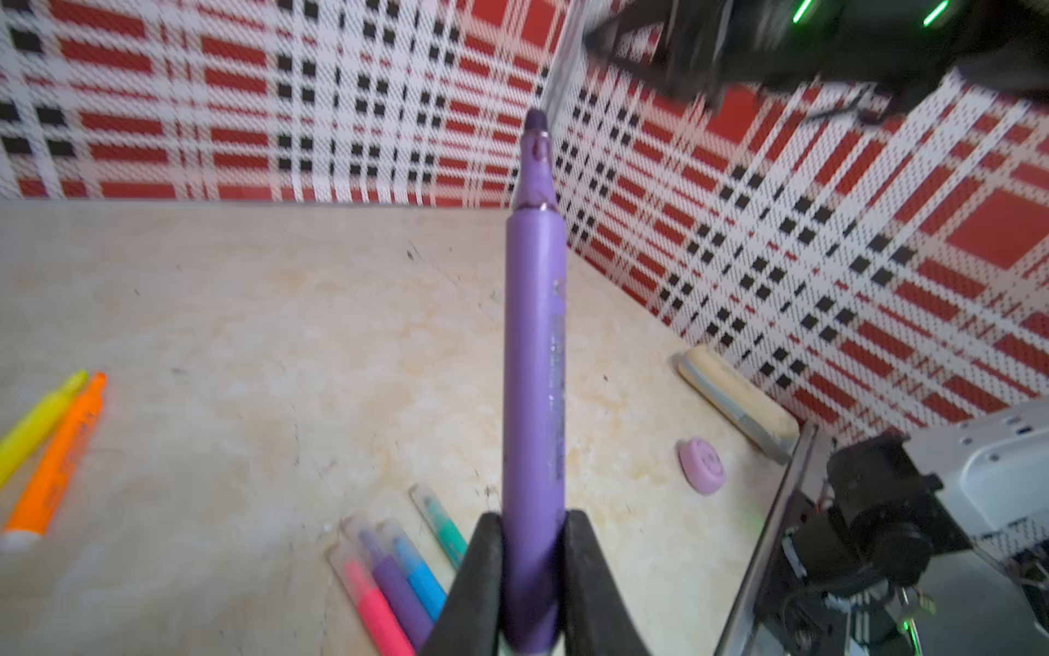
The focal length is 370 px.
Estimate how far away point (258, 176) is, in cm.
56.2
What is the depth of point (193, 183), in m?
0.51
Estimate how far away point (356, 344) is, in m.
0.40
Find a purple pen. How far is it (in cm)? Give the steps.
Position in the image: (537, 251)
Edge pixels: (503, 381), (564, 381)
Apparent size = 564 - 503 = 61 px
Real size: about 1.3 cm
Distance from the camera = focal length * real size / apparent size = 370 * 1.3 / 61 = 7.9 cm
